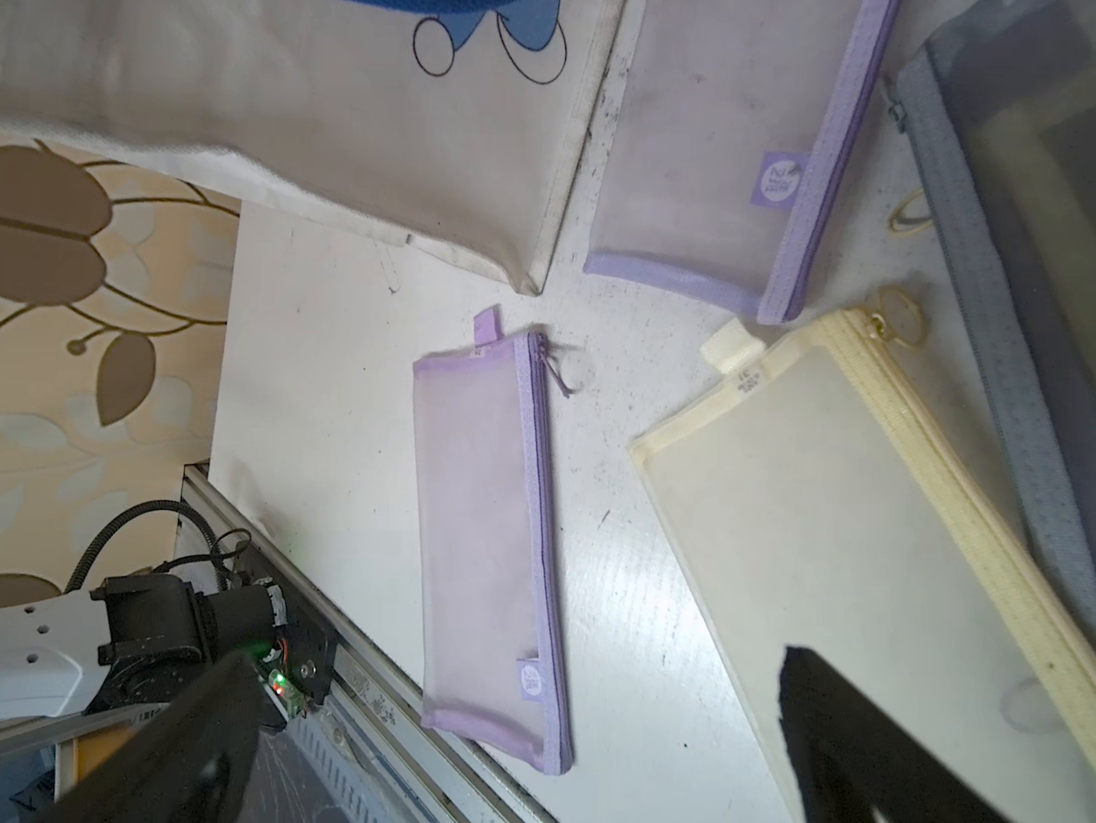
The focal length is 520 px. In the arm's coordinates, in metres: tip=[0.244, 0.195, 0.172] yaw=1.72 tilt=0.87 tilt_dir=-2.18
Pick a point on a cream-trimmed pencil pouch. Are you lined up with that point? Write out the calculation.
Cream-trimmed pencil pouch: at (846, 547)
Where the gripper would land if it went straight down: (764, 549)
Gap right in the image ≈ 0.030 m
Gap up in the image ≈ 0.004 m
Image right, in the arm's axes = (cos(yaw), sin(yaw)) = (cos(1.72), sin(1.72)) = (-0.149, 0.989)
Image up, in the arm's axes = (-sin(yaw), cos(yaw)) = (-0.989, -0.149)
Move = gap right × image right + gap up × image up = 0.030 × (-0.149, 0.989) + 0.004 × (-0.989, -0.149) = (-0.008, 0.029) m
Goal = tip + move = (0.244, 0.195) + (-0.008, 0.029) = (0.236, 0.224) m
Length of the move = √((-0.008)² + 0.029²) = 0.030 m
Lined up (within 0.02 m)? 0.030 ≥ 0.02, so no
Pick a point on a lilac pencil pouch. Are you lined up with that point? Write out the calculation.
Lilac pencil pouch: at (493, 653)
Where the gripper would land if it went straight down: (764, 549)
Gap right in the image ≈ -0.159 m
Gap up in the image ≈ -0.080 m
Image right, in the arm's axes = (cos(yaw), sin(yaw)) = (cos(1.72), sin(1.72)) = (-0.149, 0.989)
Image up, in the arm's axes = (-sin(yaw), cos(yaw)) = (-0.989, -0.149)
Move = gap right × image right + gap up × image up = -0.159 × (-0.149, 0.989) + (-0.080) × (-0.989, -0.149) = (0.103, -0.145) m
Goal = tip + move = (0.244, 0.195) + (0.103, -0.145) = (0.347, 0.050) m
Length of the move = √(0.103² + (-0.145)²) = 0.178 m
Lined up (within 0.02 m)? 0.178 ≥ 0.02, so no
